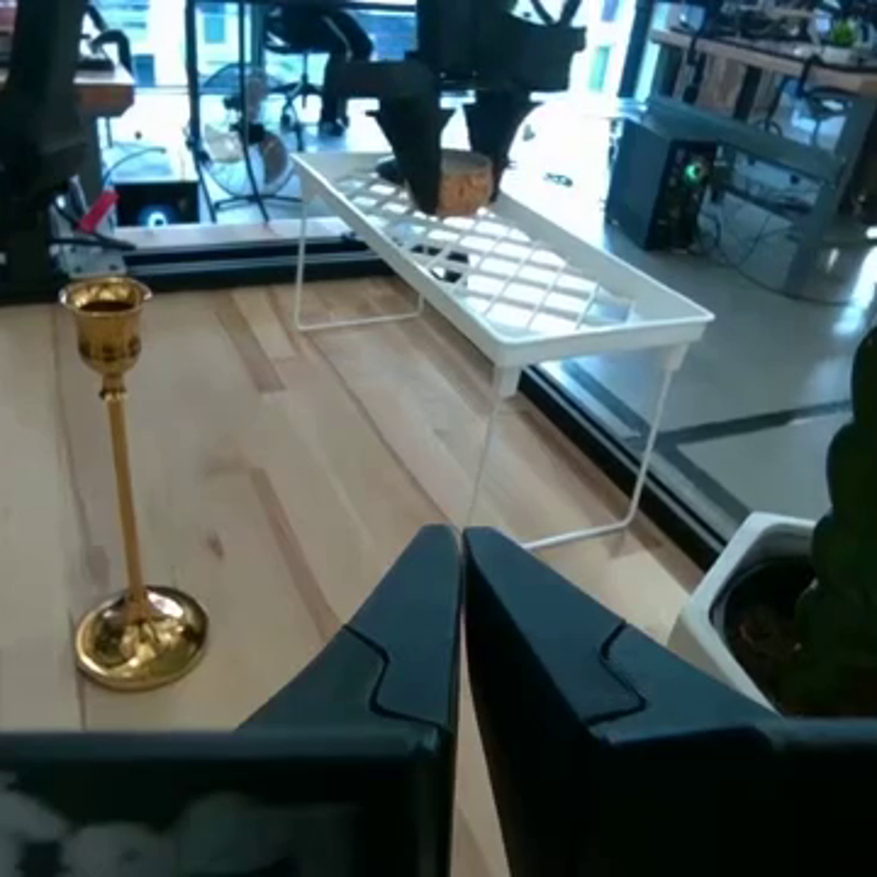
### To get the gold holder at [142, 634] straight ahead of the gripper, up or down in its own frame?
Down.

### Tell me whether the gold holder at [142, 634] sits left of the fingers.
Yes.

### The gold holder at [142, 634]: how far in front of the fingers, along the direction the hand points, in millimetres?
Roughly 233 mm.

